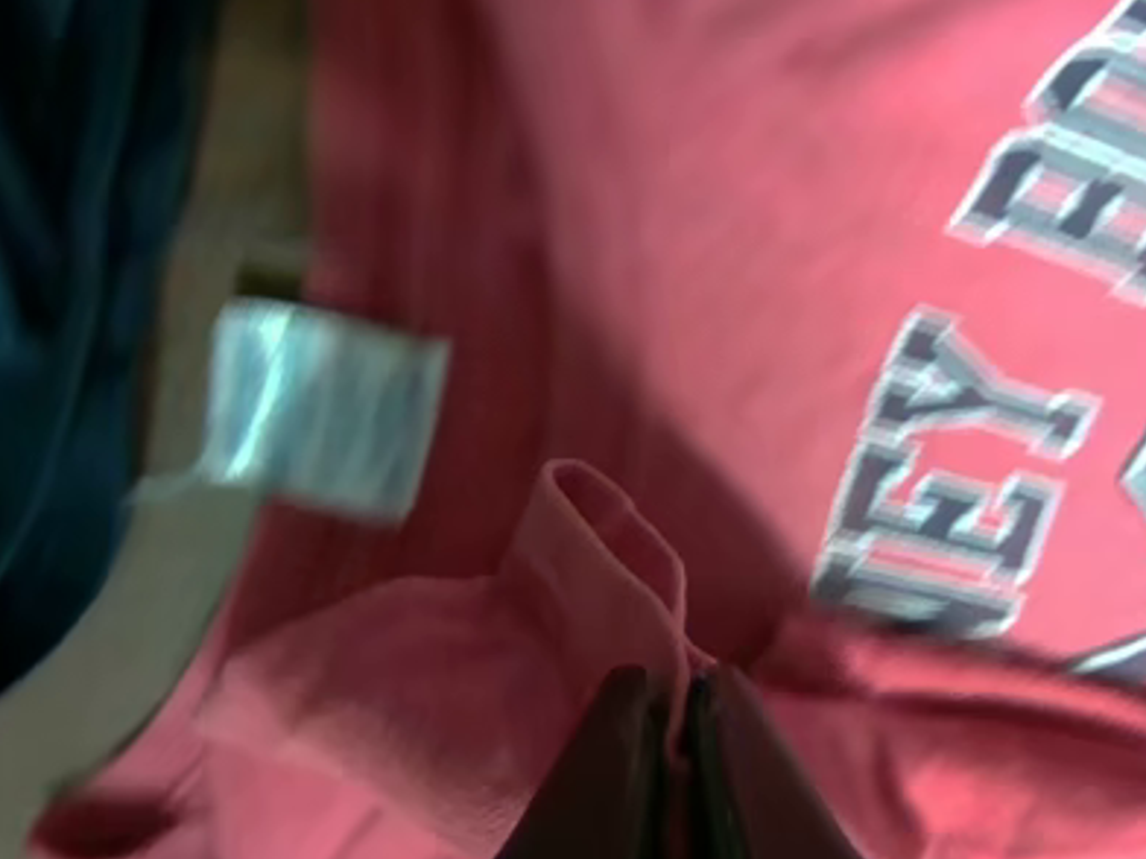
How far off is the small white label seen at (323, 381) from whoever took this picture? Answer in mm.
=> Roughly 158 millimeters
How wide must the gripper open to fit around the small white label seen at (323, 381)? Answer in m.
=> Roughly 0.036 meters
